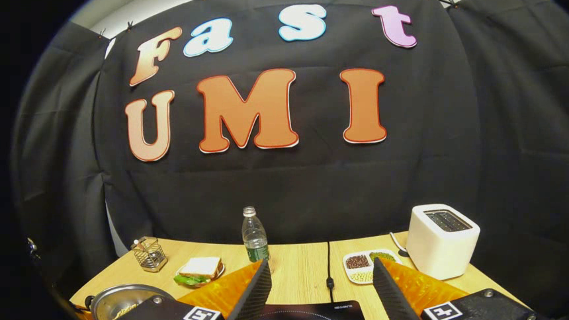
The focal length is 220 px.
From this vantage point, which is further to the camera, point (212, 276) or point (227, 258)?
point (227, 258)

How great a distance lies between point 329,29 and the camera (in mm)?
664

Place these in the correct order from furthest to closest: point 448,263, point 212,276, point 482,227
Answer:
point 482,227 > point 212,276 > point 448,263

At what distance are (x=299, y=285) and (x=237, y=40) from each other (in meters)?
0.953

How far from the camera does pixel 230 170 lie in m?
0.747

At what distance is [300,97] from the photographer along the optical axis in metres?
0.698

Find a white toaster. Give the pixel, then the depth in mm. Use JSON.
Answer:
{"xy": [442, 240], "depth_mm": 303}

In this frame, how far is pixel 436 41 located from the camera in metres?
0.621

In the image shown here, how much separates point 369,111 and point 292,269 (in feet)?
2.076

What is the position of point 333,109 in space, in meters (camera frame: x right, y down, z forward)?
(0.162, -0.198, 0.694)

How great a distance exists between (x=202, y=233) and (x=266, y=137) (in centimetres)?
51.8

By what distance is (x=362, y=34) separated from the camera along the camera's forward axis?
2.145 feet

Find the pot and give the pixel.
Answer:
(122, 306)

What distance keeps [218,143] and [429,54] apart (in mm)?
950

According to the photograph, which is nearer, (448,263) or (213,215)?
(448,263)

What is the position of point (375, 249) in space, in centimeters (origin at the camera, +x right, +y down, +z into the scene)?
(26.5, 30.7, 54.1)

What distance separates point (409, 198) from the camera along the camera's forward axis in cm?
69.6

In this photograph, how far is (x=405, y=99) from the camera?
667 millimetres

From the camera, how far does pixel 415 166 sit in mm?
683
